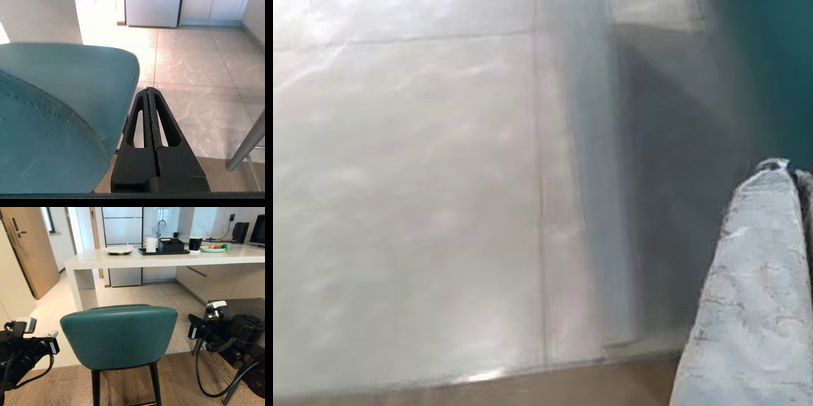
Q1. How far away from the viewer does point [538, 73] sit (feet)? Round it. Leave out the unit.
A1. 4

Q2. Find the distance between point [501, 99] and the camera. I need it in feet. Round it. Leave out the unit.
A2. 4

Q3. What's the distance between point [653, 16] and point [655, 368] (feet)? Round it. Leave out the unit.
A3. 2

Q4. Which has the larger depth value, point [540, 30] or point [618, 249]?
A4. point [540, 30]

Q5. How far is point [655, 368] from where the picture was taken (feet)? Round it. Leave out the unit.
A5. 3

